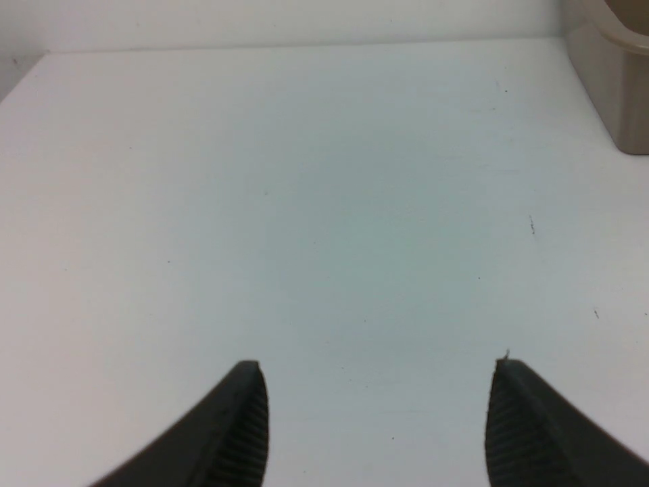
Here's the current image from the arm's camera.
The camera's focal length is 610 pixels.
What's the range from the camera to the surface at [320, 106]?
~19.0 in
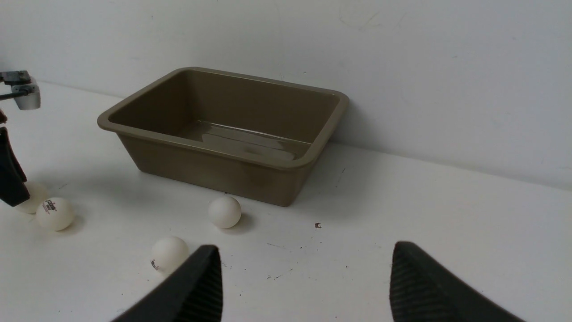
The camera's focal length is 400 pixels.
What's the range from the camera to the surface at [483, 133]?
~23.9 in
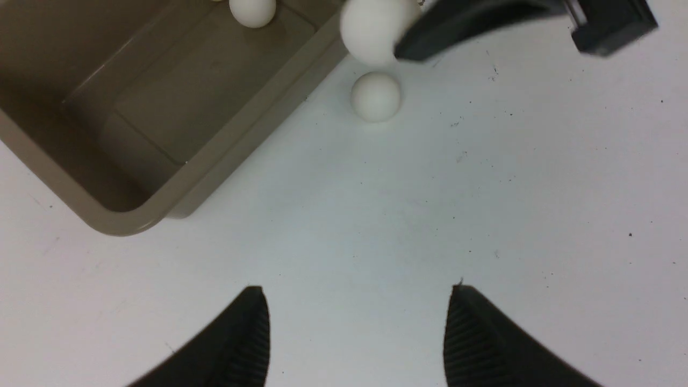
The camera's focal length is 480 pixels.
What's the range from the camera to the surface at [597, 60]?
~16.6 in
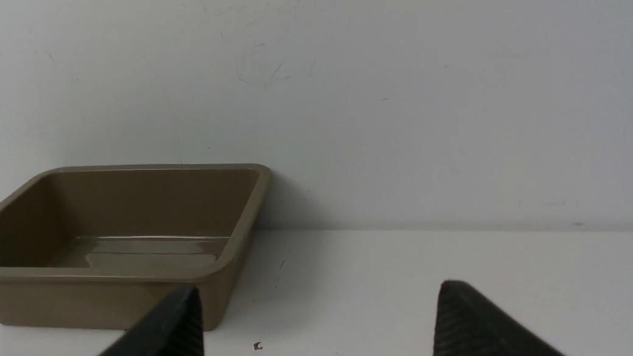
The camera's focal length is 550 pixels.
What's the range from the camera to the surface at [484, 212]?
~26.7 in
